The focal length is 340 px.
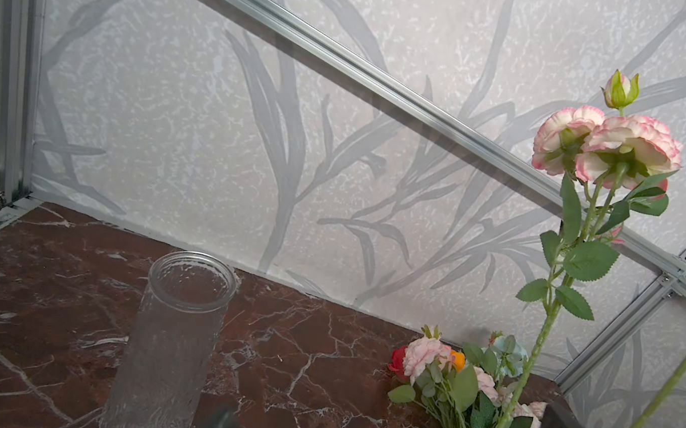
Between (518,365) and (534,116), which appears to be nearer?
(534,116)

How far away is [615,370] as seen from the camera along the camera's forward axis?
0.714 m

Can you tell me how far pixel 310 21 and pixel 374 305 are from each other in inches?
19.91

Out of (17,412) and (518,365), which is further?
(518,365)

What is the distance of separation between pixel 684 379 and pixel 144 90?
1102mm

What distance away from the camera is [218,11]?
0.510 metres

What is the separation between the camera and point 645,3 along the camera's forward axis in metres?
0.478

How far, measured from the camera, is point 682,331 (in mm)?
618

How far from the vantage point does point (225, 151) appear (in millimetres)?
595

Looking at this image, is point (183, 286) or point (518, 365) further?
point (518, 365)

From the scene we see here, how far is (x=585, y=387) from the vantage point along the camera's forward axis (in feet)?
2.510

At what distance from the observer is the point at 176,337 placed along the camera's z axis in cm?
29.3

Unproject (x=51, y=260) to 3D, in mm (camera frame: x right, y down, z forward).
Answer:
(-384, 61, 507)

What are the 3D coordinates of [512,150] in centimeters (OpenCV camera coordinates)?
(30.7, -10.7, 58.1)

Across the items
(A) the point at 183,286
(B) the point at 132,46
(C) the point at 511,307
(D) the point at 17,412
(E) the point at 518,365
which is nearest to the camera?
(A) the point at 183,286

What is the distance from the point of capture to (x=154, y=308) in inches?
11.27

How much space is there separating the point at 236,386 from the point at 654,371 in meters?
0.847

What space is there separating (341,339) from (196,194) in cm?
34.7

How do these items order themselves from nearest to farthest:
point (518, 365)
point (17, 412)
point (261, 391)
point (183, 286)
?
point (183, 286), point (17, 412), point (261, 391), point (518, 365)

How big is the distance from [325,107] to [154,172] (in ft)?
0.995

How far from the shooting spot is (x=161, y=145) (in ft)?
1.944

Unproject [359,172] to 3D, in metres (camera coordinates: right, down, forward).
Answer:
(0.034, -0.067, 0.606)

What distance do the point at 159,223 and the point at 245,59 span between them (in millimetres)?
313
